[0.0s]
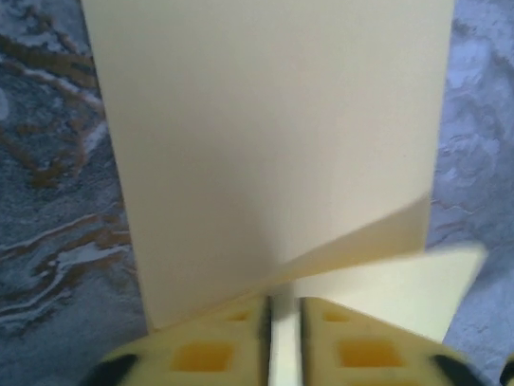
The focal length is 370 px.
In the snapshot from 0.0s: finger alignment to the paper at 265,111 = left: 5 mm / up: 50 mm
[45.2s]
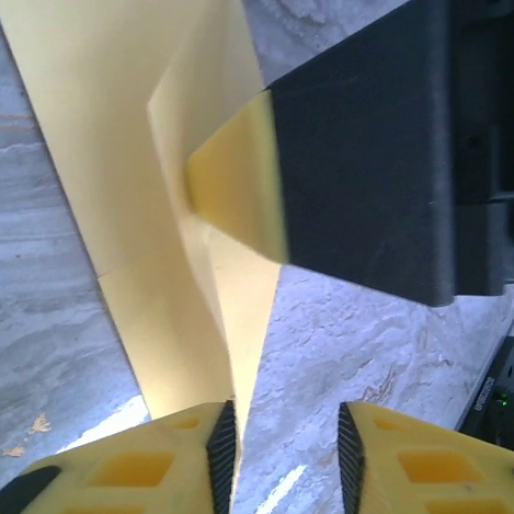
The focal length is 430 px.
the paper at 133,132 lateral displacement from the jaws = left: 47 mm
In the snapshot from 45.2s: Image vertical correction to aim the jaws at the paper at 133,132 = up
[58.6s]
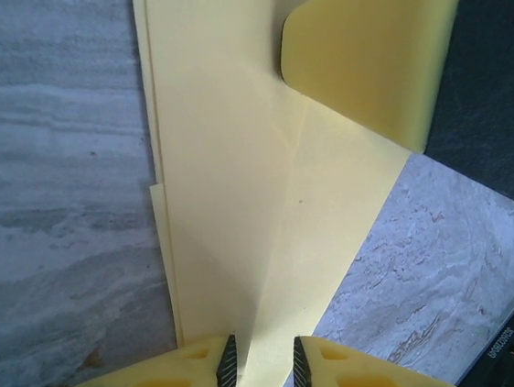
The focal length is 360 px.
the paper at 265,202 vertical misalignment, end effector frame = up: 35 mm
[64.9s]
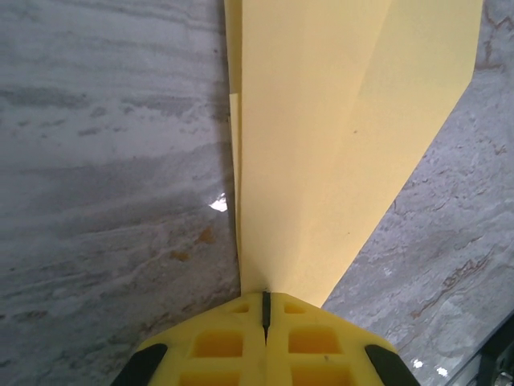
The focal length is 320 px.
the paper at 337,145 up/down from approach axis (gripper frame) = up: 45 mm
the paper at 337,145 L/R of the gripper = right
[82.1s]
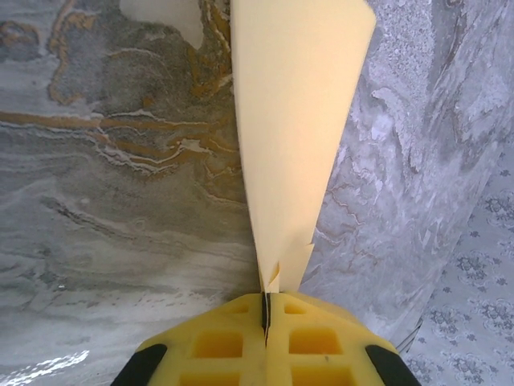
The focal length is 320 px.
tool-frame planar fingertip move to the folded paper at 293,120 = right: 10 mm / up: 46 mm
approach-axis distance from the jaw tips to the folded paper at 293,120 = 48 mm
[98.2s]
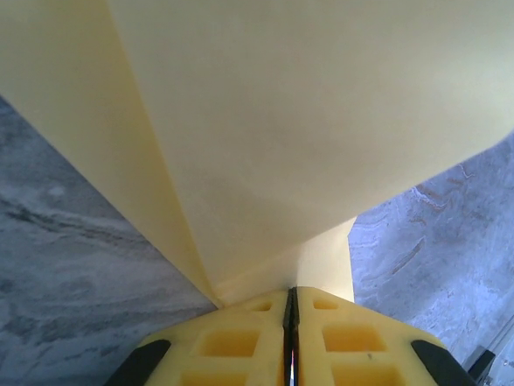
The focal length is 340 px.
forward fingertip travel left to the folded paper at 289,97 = 6 mm
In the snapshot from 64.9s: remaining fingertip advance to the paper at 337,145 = 20 mm
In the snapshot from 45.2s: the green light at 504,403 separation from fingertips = 306 mm
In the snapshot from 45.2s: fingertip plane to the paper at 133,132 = 67 mm
